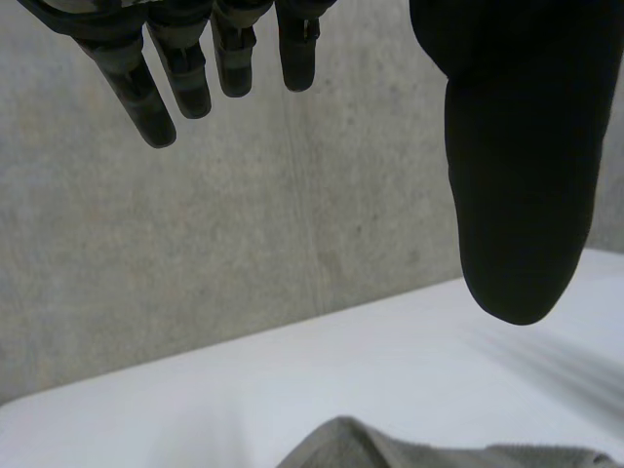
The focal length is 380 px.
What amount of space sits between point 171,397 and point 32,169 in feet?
1.31

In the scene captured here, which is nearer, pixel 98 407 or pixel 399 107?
pixel 98 407

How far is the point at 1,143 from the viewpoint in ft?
1.81

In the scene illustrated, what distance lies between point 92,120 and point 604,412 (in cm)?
75.9

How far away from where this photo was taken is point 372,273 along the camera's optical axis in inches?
30.27

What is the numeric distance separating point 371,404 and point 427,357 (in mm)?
124

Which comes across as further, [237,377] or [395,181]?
[395,181]

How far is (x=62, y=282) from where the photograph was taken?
1.989ft

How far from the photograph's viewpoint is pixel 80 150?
584mm

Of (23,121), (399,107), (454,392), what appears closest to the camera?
(454,392)

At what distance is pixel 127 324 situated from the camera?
25.37 inches

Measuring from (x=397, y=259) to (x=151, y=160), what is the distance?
49.3cm

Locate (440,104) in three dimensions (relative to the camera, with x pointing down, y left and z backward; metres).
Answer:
(-0.262, -0.252, -0.754)

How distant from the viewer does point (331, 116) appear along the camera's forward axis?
2.273ft

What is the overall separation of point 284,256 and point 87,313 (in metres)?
0.34

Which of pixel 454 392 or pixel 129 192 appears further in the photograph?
pixel 129 192

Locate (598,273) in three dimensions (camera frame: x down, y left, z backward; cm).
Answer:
(7.1, -55.4, -73.7)

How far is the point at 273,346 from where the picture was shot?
654 millimetres

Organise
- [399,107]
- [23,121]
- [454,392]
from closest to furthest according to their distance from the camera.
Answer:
1. [454,392]
2. [23,121]
3. [399,107]

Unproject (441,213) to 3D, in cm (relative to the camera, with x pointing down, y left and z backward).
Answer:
(-5.0, -26.6, -79.3)

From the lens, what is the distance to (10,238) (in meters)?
0.58

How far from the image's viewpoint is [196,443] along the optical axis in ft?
1.48

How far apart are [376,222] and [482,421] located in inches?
16.39
